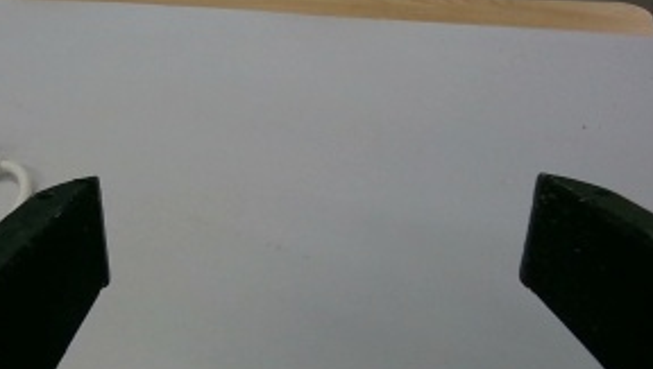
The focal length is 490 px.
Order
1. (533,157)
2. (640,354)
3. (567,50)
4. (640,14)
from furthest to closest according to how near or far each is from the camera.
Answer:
(640,14), (567,50), (533,157), (640,354)

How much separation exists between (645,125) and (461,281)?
0.152m

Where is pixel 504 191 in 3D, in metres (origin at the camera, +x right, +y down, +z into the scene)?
(0.086, 0.003, 0.252)

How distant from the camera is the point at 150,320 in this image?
207 mm

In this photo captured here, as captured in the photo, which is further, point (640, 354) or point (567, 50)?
point (567, 50)

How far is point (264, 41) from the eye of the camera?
38.4 centimetres

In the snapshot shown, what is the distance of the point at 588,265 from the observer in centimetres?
8.8

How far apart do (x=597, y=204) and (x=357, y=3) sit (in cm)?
41.0

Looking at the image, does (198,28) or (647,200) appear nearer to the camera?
(647,200)

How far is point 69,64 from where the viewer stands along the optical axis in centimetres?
38.2

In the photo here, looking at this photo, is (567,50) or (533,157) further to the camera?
(567,50)

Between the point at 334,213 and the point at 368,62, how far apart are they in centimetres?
14.7

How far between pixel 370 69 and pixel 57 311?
0.296m

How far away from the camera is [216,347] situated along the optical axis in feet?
0.648

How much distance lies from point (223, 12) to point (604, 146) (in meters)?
0.315

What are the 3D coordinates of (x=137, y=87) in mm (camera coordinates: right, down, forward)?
(-140, -72, 348)

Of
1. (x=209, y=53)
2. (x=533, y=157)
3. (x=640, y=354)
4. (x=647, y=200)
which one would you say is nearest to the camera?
(x=640, y=354)

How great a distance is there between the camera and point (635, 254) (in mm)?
79

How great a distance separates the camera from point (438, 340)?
7.74 inches

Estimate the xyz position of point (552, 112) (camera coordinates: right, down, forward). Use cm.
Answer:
(12.8, -4.2, 29.6)

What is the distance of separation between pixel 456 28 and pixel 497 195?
0.584 ft

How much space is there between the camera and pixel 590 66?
0.328 metres

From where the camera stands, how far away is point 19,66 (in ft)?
1.267
